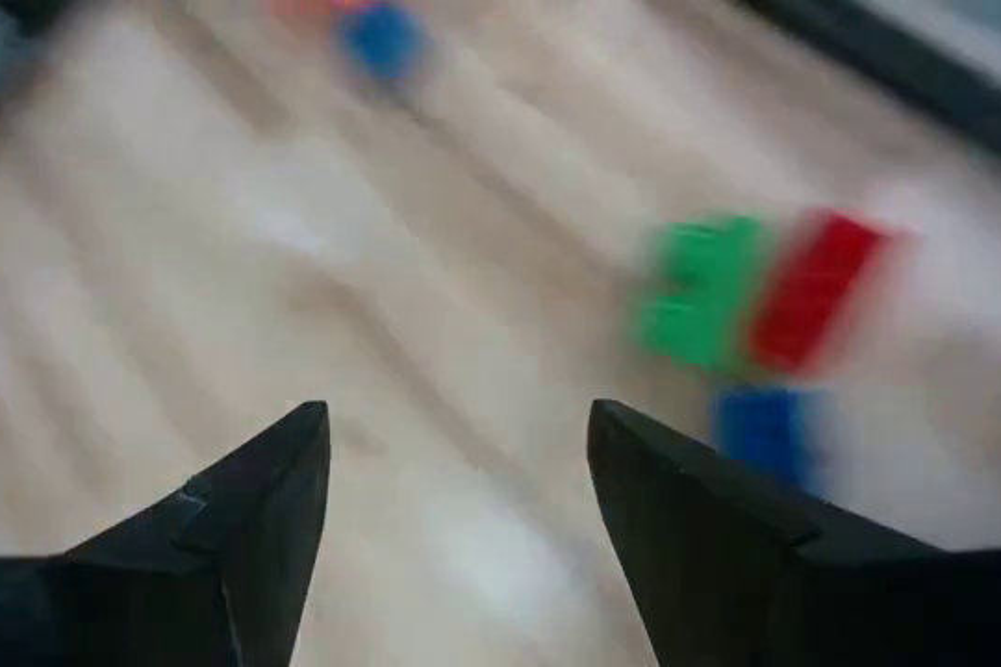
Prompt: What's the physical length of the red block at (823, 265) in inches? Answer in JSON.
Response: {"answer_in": 2.6}

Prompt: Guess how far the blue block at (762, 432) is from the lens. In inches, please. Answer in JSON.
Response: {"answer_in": 9.1}

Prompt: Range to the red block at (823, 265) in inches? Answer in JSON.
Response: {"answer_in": 9.2}

